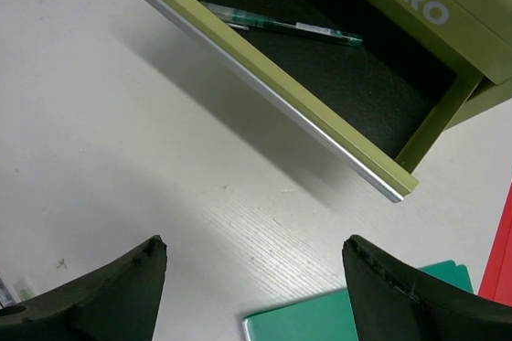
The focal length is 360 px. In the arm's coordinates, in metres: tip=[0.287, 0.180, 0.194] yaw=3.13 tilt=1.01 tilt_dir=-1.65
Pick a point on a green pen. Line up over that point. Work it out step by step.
Green pen: pixel (232, 15)
Where the gripper would land: (232, 246)
Error right in the picture ≈ -0.005 m
Error up in the picture ≈ 0.189 m
Picture right, in the arm's axes = (cos(yaw), sin(yaw)) = (cos(3.13), sin(3.13)) = (-1.000, 0.012)
Picture up, in the arm's axes = (-sin(yaw), cos(yaw)) = (-0.012, -1.000)
Move = error right * picture right + error up * picture up = -0.005 * (-1.000, 0.012) + 0.189 * (-0.012, -1.000) = (0.003, -0.189) m
New position = tip + move = (0.287, 0.180) + (0.003, -0.189) = (0.290, -0.009) m
Length of the move = sqrt(0.003^2 + (-0.189)^2) = 0.189 m
Lined up before the move (within 0.02 m)? 0.189 >= 0.02, so no
